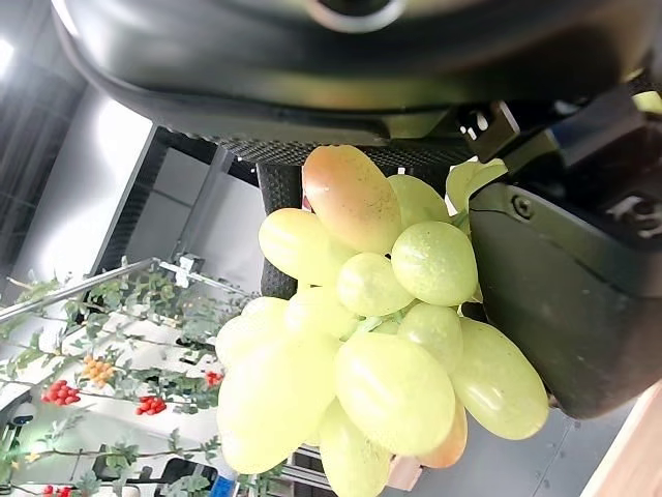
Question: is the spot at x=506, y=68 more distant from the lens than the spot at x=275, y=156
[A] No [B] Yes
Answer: A

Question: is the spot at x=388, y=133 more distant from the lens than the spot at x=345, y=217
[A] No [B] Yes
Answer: A

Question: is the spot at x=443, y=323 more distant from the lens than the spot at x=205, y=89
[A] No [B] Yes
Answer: B

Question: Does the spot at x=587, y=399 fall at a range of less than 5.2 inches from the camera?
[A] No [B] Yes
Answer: B

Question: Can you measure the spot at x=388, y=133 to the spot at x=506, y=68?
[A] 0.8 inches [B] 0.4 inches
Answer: A

